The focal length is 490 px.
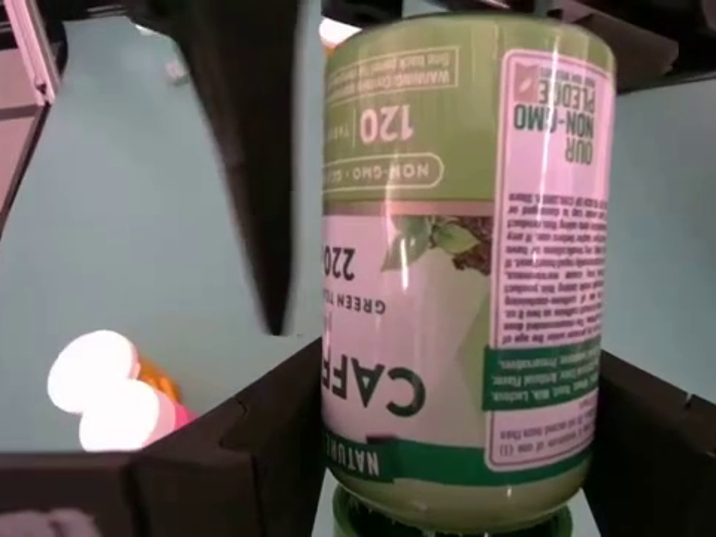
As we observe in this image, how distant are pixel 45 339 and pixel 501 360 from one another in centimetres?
37.1

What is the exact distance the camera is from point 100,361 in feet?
0.861

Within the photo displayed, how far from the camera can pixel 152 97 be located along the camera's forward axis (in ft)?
1.565

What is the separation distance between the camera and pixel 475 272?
0.218 feet

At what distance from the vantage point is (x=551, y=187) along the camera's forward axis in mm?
67

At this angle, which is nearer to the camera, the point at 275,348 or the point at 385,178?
the point at 385,178

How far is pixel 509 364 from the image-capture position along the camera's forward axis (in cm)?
6.7

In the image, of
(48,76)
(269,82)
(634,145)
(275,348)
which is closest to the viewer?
(269,82)

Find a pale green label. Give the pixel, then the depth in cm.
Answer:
(460, 255), 6.6 cm

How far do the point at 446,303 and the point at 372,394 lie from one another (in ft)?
0.059

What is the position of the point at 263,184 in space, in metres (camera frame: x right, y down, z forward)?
(-0.018, -0.016, 0.095)

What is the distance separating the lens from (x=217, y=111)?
90mm

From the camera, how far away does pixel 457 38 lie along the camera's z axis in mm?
65

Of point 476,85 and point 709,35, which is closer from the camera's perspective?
point 476,85

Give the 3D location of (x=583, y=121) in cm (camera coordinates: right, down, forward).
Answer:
(3.3, -2.2, 6.8)

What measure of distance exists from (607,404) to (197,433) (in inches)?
2.47

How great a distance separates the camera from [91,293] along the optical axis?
1.204 feet

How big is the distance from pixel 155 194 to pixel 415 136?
0.388 m
